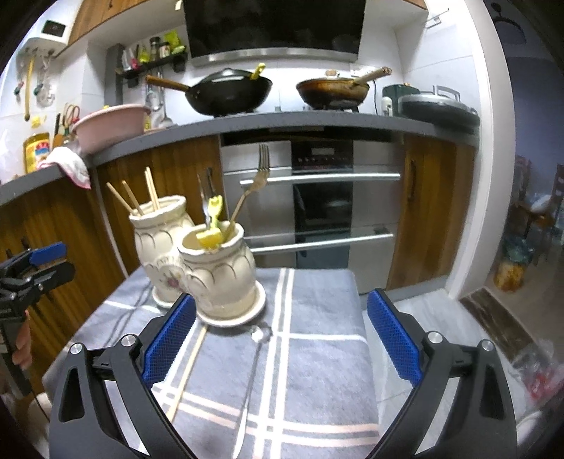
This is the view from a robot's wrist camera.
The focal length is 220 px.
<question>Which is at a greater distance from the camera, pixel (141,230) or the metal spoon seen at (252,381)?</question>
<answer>Pixel (141,230)</answer>
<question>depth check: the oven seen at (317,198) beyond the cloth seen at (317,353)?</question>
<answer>Yes</answer>
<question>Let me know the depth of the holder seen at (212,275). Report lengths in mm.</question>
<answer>216mm</answer>
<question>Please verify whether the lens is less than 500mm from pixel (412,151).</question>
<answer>No</answer>
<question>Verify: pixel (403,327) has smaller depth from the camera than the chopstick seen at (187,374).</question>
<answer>Yes</answer>
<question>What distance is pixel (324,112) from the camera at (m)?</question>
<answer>0.524m</answer>
